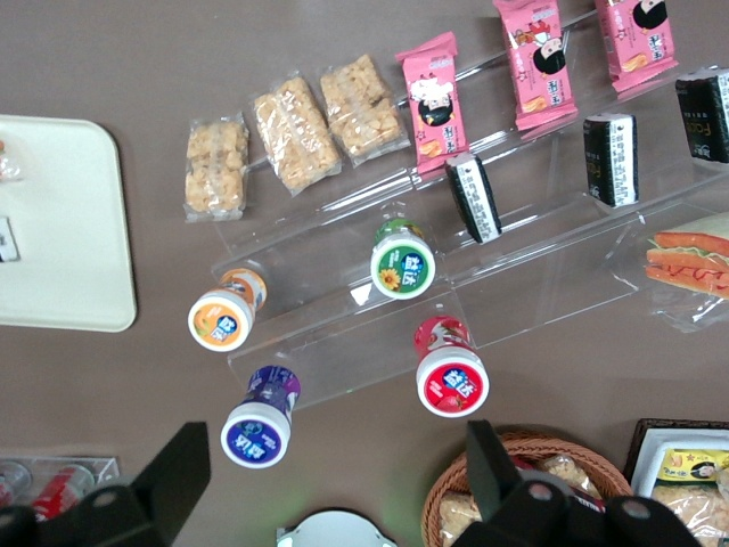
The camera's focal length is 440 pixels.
What's the z-distance of the spot at pixel column 332, row 425 from the camera in m?
Answer: About 0.623 m.
Give the depth of the spot at pixel column 96, row 286 relative to the camera. Answer in m.
Answer: The depth is 0.565 m.
Work out how far the spot at pixel column 615, row 414 is from the camera's viewpoint. Answer in m.
Answer: I'd say 0.605 m.
What depth would a depth sensor at the camera report for the spot at pixel column 5, row 228 in m?
Answer: Around 0.537 m.
